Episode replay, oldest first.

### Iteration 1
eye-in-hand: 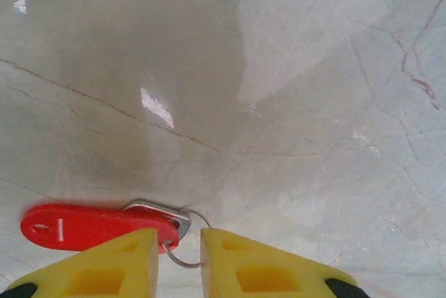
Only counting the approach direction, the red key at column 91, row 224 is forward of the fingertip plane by 1cm.

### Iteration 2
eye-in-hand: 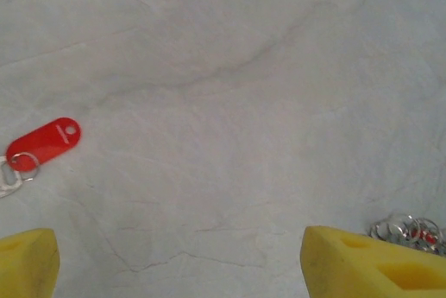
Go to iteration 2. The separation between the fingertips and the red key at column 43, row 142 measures 15cm.

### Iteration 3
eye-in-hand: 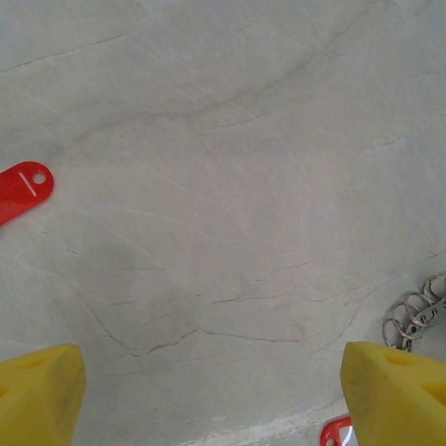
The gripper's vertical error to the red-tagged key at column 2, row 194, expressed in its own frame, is 1cm up.
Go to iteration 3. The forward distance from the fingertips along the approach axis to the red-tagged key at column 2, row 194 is 9cm.
